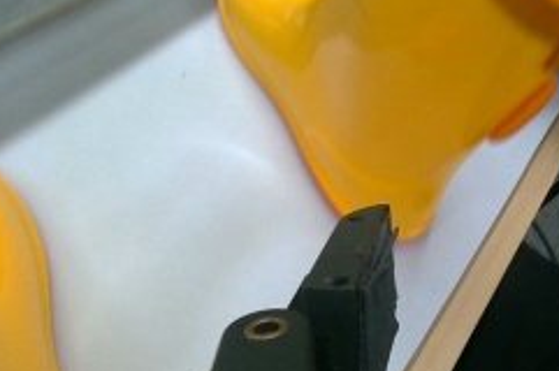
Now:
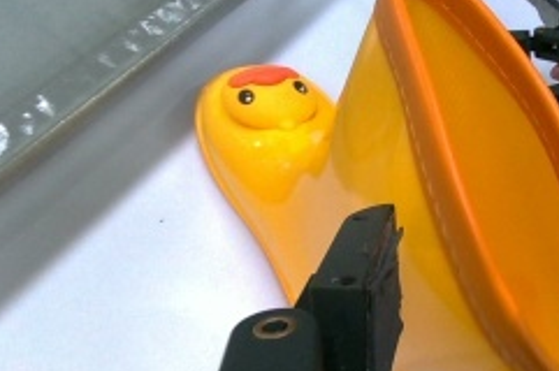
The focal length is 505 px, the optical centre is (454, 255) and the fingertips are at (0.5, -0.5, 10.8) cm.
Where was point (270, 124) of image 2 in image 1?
out of view
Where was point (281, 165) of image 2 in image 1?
[295, 16]
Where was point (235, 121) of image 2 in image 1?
out of view
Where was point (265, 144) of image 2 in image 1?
out of view
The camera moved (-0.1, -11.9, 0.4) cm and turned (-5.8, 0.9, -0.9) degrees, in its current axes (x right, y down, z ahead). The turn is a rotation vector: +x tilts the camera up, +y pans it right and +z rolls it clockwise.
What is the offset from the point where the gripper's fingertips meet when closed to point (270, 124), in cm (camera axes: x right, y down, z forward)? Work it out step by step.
Match in image 1: out of view, so can't triangulate
Depth by eye ≈ 26.2 cm
Right of the camera = (x - centre x) × depth / focal length = (270 - 454) × 26.2 / 505 = -9.5 cm
Down from the camera = (y - centre y) × depth / focal length = (124 - 255) × 26.2 / 505 = -6.8 cm
From the fingertips = (right, down, depth) - fingertips = (-9.5, -6.8, 26.2) - (0.5, -0.5, 10.8) = (-10.0, -6.3, 15.4) cm
Between the fingers? no
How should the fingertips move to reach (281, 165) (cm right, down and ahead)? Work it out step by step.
Match in image 1: (295, 16)
Lens distortion: small
Without the rotation = (295, 16) rotated by (5.8, -0.9, 0.9) degrees = (281, -54)
Parallax in y = -54 - 165 = -219 px
Pixels from centre = -54 - 255 = -309 px
Depth = (focal length × move down - pixels from centre × move ahead) / parallax = (505 × (-11.9) - (-309) × 0.4) / (-219) = (-6009.5 - (-123.6)) / (-219) = -5885.9 / (-219) = 26.9 cm
Right of the camera = (x - centre x) × depth / focal length = (281 - 454) × 26.9 / 505 = -9.2 cm
Down from the camera = (y - centre y) × depth / focal length = (165 - 255) × 26.9 / 505 = -4.8 cm
From the fingertips = (right, down, depth) - fingertips = (-9.2, -4.8, 26.9) - (0.5, -0.5, 10.8) = (-9.7, -4.3, 16.1) cm
Between the fingers? no
